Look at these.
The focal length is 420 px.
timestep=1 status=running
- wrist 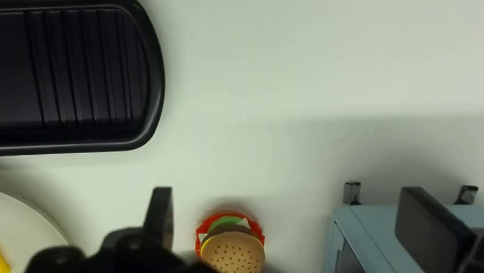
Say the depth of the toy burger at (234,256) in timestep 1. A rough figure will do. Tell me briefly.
Depth: 17 inches.
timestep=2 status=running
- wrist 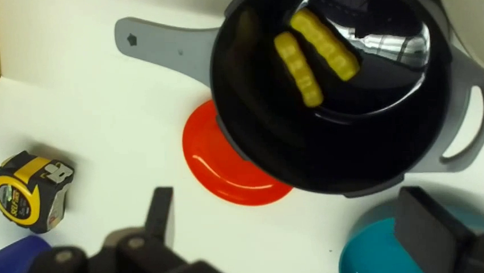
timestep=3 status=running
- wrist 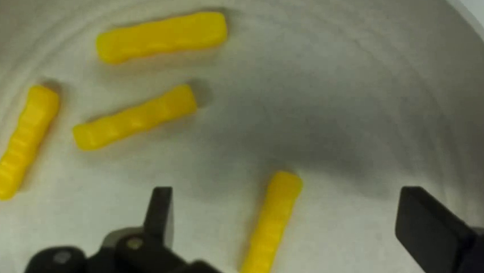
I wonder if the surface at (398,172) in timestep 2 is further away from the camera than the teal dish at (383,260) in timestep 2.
No.
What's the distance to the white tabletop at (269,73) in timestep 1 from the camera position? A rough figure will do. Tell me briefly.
That's 17 inches.
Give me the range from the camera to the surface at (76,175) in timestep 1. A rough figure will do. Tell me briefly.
Depth: 18 inches.
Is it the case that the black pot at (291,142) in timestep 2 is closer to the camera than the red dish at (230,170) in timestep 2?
Yes.
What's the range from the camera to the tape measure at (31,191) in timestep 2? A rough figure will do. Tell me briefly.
Maybe 15 inches.
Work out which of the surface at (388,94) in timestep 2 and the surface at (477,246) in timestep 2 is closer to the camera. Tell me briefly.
the surface at (477,246) in timestep 2
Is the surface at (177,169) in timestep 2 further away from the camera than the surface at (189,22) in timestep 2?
Yes.
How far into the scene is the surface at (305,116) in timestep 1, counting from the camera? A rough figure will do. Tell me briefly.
It's roughly 18 inches from the lens.
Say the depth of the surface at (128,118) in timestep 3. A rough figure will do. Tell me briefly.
I'd estimate 7 inches.
